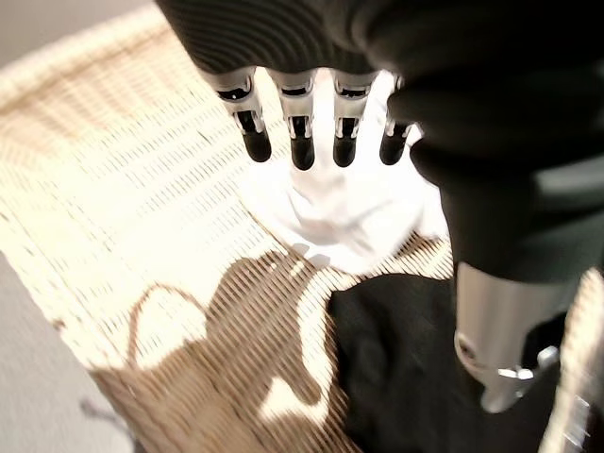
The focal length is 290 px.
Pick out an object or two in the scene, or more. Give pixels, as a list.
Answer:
- white cloth (350, 212)

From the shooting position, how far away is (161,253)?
0.23 meters

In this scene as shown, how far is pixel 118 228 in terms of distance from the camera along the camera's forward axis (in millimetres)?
230

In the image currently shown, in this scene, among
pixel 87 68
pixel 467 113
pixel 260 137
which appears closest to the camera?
pixel 467 113

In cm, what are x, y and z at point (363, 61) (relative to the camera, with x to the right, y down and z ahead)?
(1.5, -4.9, 8.0)

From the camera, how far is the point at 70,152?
0.770ft

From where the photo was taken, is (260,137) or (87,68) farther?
(87,68)

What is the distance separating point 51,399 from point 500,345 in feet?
0.85

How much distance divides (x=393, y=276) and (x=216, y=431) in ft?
0.57

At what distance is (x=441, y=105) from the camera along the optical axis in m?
0.05

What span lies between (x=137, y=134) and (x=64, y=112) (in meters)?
0.05

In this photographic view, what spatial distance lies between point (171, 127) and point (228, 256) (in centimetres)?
12.7

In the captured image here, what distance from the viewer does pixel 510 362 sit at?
7.7 cm

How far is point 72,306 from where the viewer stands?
164 millimetres

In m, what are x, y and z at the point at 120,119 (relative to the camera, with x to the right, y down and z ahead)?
(-0.157, -0.104, 0.248)

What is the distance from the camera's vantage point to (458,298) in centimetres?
7.9

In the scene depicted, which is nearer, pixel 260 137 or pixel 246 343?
pixel 260 137

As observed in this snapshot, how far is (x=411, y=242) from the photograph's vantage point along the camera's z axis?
0.867 feet
